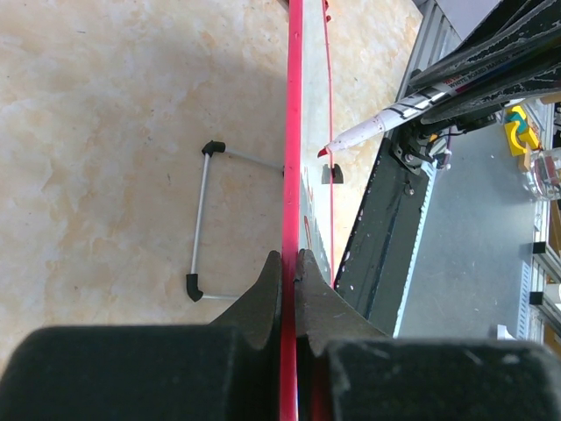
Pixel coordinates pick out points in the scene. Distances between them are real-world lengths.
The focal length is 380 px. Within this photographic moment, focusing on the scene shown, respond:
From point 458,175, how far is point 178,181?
0.54 metres

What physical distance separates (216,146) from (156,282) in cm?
14.5

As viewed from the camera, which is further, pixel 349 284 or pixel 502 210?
pixel 502 210

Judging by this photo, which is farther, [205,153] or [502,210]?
[502,210]

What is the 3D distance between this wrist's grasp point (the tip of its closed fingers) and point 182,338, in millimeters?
117

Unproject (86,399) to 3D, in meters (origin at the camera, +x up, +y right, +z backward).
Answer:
(-0.015, -0.016, -0.031)

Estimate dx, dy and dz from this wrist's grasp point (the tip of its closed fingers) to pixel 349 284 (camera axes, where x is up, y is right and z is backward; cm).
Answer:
(-7.4, 8.2, -32.7)

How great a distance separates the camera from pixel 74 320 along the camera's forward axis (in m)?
0.29

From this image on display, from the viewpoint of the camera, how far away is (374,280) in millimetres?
500

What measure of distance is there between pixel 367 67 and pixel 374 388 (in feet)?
2.00

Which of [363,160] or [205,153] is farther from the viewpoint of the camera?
[363,160]

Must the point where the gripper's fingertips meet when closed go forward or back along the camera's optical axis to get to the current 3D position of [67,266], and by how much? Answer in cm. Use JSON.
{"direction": "forward", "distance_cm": 14.5}

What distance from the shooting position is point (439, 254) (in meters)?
0.60

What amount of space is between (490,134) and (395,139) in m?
0.37

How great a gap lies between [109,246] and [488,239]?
672 millimetres

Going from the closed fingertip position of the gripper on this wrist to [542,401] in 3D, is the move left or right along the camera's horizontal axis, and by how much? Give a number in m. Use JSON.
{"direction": "right", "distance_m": 0.016}

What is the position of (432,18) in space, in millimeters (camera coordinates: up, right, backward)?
(381, 302, -738)

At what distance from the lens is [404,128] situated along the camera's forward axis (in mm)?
586

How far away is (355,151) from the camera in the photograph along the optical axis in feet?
1.73

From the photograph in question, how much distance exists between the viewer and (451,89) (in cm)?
16.5

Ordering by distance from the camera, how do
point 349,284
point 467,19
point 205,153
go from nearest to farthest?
point 205,153 → point 349,284 → point 467,19

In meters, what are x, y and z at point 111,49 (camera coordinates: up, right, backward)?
(0.145, -0.152, -0.344)

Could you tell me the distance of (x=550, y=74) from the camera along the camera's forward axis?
0.14 m

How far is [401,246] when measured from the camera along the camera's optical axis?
0.55 meters

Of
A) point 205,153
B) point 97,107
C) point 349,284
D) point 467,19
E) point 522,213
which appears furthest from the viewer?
point 522,213

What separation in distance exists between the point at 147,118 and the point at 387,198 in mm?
348

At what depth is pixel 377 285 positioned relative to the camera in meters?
0.50
